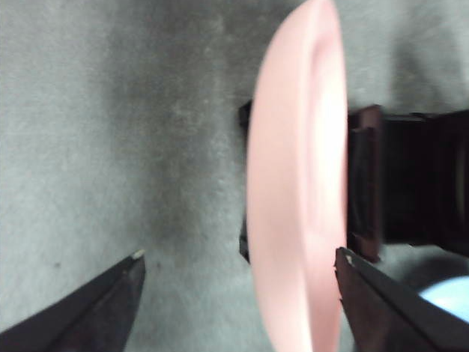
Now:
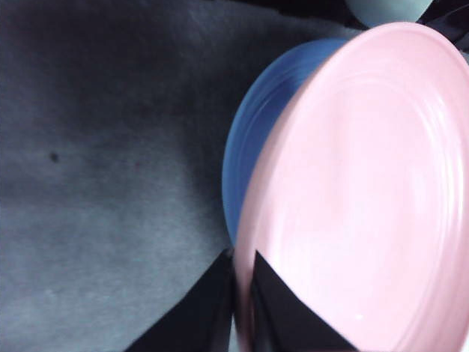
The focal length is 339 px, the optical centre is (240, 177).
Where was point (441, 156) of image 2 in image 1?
out of view
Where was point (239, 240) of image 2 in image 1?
moved
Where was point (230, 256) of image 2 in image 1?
on the gripper
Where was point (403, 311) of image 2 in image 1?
out of view
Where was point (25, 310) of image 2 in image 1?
out of view
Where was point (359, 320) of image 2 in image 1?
out of view
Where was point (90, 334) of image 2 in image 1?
out of view
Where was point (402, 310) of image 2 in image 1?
out of view
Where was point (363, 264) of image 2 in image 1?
out of view
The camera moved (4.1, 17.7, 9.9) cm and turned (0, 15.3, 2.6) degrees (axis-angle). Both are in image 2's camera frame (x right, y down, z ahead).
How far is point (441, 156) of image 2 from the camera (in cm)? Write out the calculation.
Same point in image 1: out of view, so can't triangulate
Estimated depth ~ 21.2 cm
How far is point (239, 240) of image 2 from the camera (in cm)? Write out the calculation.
Same point in image 1: it moved, so can't triangulate
Estimated depth ~ 10.2 cm
